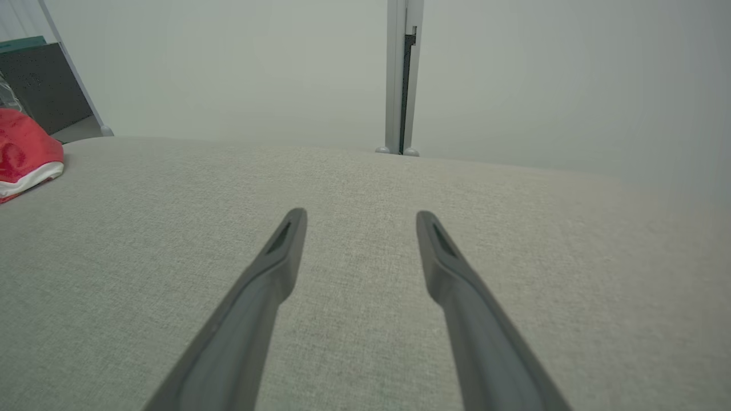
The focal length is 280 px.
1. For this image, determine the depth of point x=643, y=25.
44.6 centimeters
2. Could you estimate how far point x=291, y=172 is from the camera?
34.3 centimeters
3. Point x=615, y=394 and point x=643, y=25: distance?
61.2 centimeters
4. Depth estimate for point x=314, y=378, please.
15.2 centimeters
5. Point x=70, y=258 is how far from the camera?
22.6 centimeters
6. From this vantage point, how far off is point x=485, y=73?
55.7 centimeters
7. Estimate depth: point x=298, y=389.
14.7 centimeters
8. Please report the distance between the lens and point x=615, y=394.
14.0 centimeters
